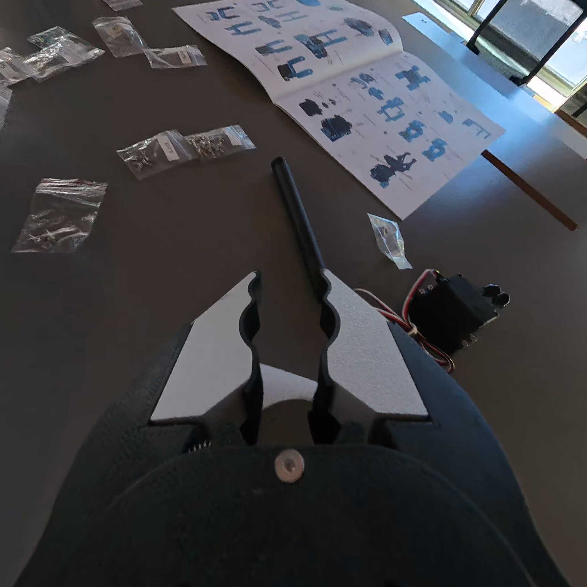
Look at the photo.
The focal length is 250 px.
Which is at a greater distance from the camera, the spot at x=208, y=246 or the spot at x=289, y=120?
the spot at x=289, y=120
In this picture, how far from the camera is the spot at x=402, y=246?
9.7 inches
What's the depth of the spot at x=244, y=210 in this frame?
9.2 inches
Compare the spot at x=89, y=293 with the spot at x=237, y=148: which one is closer to the camera?
the spot at x=89, y=293
